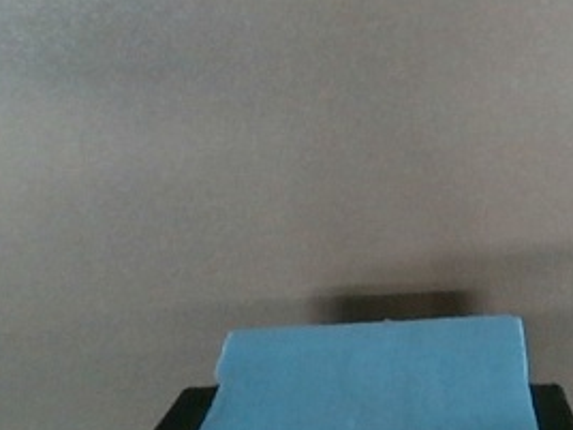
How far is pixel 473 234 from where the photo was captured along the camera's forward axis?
18.0 cm

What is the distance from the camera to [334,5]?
0.560ft

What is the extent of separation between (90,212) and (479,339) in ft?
0.309

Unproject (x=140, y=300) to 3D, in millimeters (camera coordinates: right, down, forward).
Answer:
(-33, 19, 205)

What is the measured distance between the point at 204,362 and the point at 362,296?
4.2 centimetres

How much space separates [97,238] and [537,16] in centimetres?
11.2

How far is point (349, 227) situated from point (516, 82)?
4.9 centimetres

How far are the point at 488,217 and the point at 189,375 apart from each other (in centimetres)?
8.2

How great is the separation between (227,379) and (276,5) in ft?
0.248

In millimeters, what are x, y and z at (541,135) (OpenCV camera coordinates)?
(54, -16, 169)

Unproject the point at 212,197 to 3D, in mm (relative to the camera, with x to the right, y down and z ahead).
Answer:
(-16, -4, 192)

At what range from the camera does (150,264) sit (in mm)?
201

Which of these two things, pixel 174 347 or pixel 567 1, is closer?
pixel 567 1

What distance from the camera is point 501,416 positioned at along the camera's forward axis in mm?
137

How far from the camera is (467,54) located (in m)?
0.167

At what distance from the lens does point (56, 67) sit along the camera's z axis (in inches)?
7.50

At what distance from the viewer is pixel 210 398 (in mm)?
158

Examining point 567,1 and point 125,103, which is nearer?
point 567,1

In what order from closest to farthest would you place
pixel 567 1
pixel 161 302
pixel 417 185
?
pixel 567 1 → pixel 417 185 → pixel 161 302

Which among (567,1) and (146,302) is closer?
(567,1)

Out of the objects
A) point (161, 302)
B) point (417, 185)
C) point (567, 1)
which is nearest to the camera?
point (567, 1)

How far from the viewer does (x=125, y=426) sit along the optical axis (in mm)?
217

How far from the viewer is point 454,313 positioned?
0.613 feet
